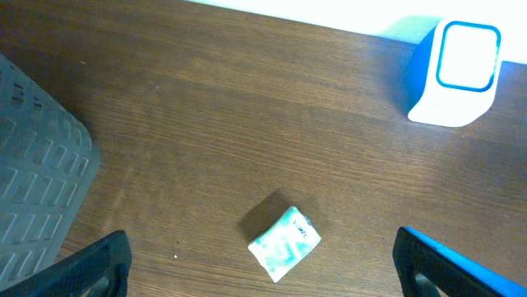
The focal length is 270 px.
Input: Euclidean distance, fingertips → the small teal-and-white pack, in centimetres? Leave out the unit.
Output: 24
